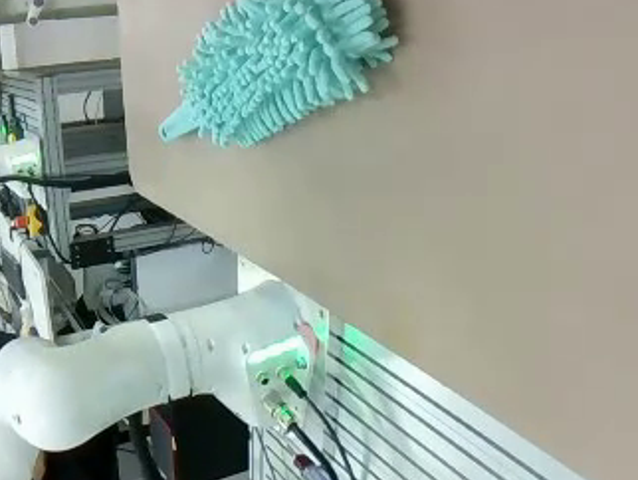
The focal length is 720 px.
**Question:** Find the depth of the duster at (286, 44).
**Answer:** About 50.3 cm.

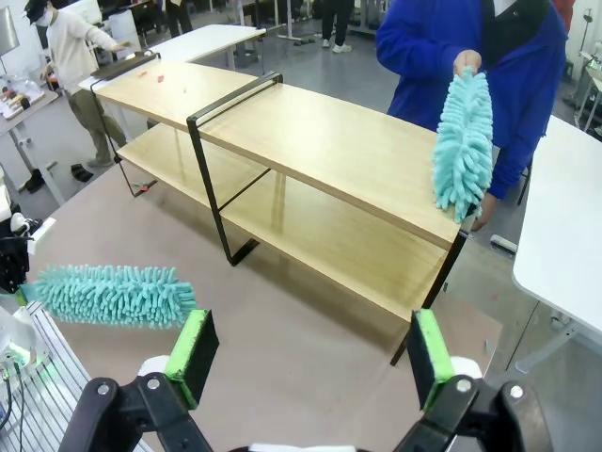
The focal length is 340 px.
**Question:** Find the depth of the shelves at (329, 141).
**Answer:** About 45.6 cm.

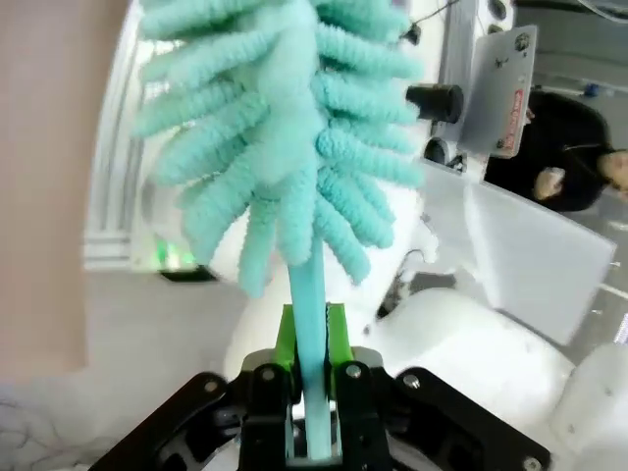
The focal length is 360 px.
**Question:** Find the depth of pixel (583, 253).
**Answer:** About 37.8 cm.

